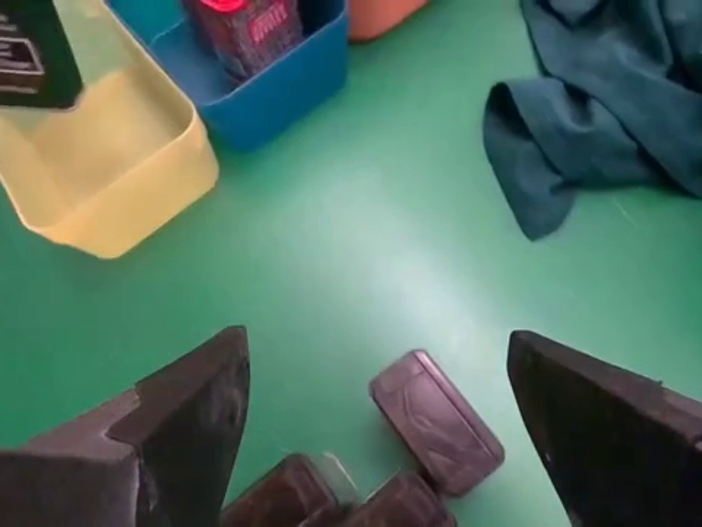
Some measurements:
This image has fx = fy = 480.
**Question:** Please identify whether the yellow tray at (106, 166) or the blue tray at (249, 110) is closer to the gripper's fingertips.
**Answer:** the blue tray

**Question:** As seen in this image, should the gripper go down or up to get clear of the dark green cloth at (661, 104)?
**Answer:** down

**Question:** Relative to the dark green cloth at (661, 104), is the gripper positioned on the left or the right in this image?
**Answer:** left

